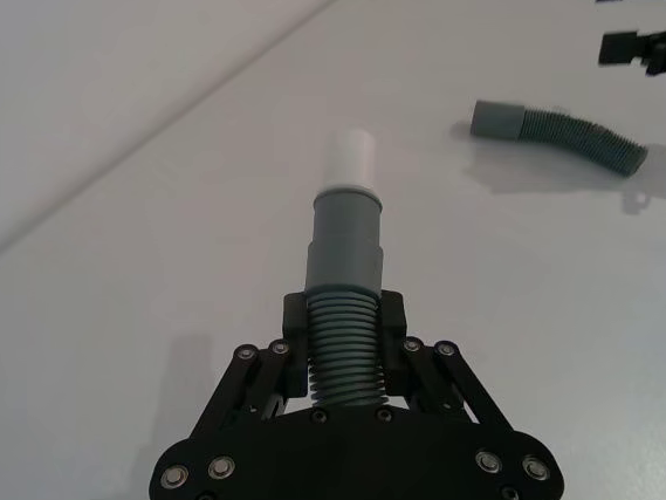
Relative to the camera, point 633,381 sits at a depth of 285 millimetres.
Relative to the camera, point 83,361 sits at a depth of 290 millimetres.
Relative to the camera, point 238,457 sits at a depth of 102 millimetres.
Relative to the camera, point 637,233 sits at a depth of 354 millimetres.
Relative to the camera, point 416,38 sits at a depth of 517 millimetres.
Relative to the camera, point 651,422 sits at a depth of 271 millimetres.
